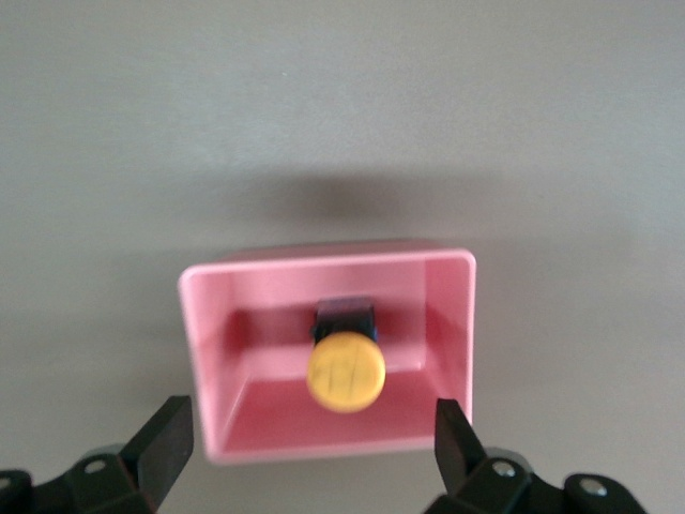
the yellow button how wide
Roughly 38 millimeters.
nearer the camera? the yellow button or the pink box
The yellow button.
